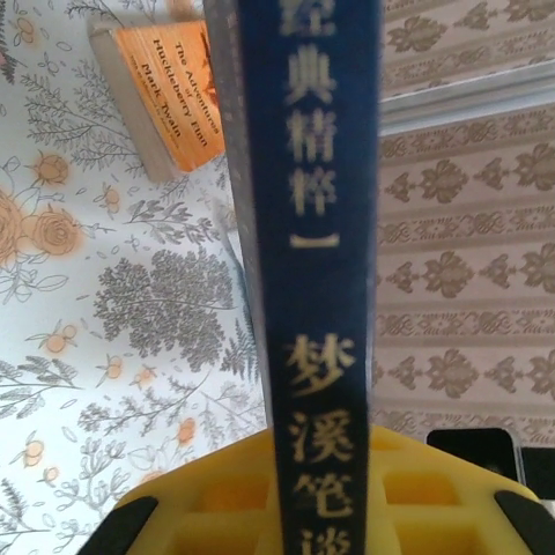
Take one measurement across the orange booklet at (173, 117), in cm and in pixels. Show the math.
Real size ≈ 11.3 cm
Opposite edges: (159, 26), (182, 169)
Size in pixels = √((182 - 159)² + (169 - 26)²) = 145 px
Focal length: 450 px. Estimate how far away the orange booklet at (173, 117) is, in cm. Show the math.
Depth = focal length × real size / size in pixels = 450 × 11.3 / 145 = 35.1 cm
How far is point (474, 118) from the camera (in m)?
0.664
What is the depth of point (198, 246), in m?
0.396
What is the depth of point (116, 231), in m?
0.317
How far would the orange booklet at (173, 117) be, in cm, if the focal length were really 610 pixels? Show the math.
Depth = focal length × real size / size in pixels = 610 × 11.3 / 145 = 47.5 cm
